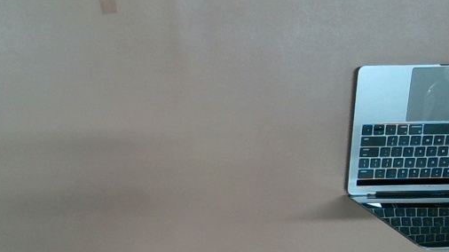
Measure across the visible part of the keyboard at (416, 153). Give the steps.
Real size ≈ 9.9 cm
Edges: (416, 124), (416, 182)
Size in the image = 182 - 124 = 58 px
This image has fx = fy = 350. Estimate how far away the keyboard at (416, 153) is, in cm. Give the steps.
Distance = focal length × real size / size in the image = 350 × 9.9 / 58 = 59.7 cm
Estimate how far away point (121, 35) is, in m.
0.52
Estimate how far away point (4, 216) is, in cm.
59.9
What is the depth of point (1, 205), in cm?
59.4
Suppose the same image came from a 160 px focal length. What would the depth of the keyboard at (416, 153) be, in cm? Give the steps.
Distance = focal length × real size / size in the image = 160 × 9.9 / 58 = 27.3 cm
